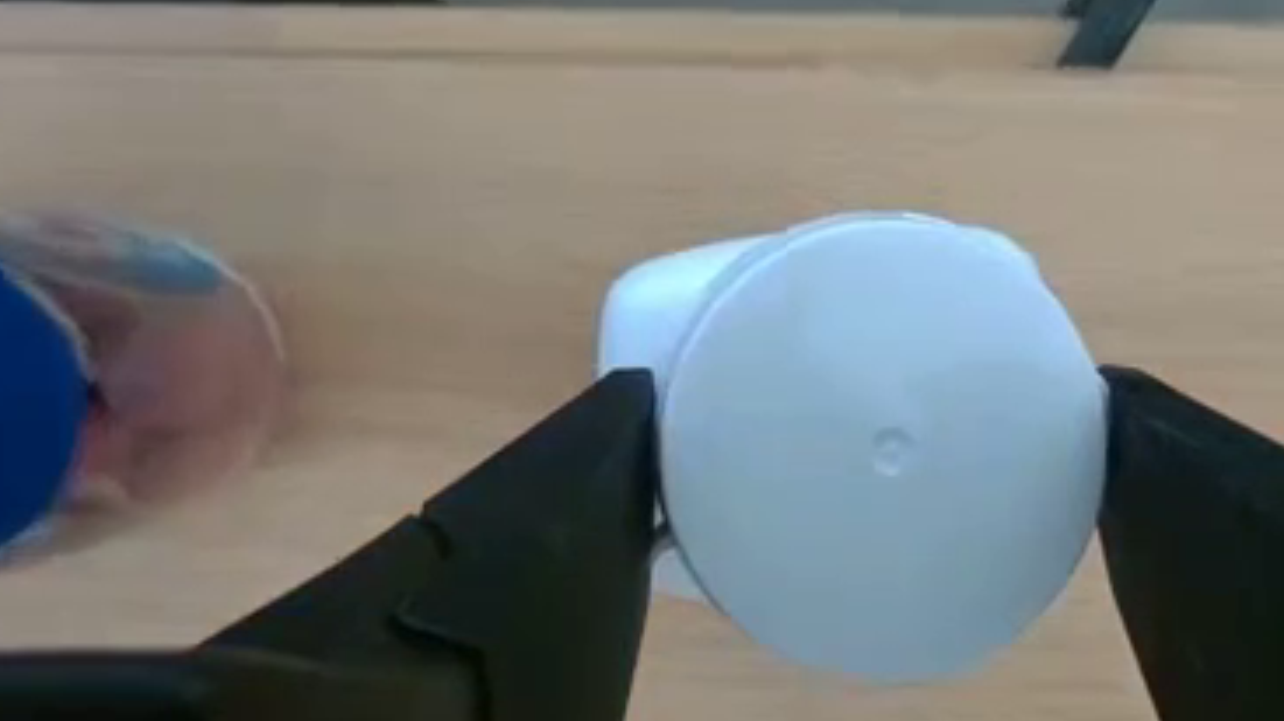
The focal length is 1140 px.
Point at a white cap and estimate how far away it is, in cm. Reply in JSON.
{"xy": [876, 372], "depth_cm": 9.9}
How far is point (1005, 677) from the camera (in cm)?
17.9
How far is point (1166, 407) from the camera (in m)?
0.096
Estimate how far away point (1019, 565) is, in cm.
9.8
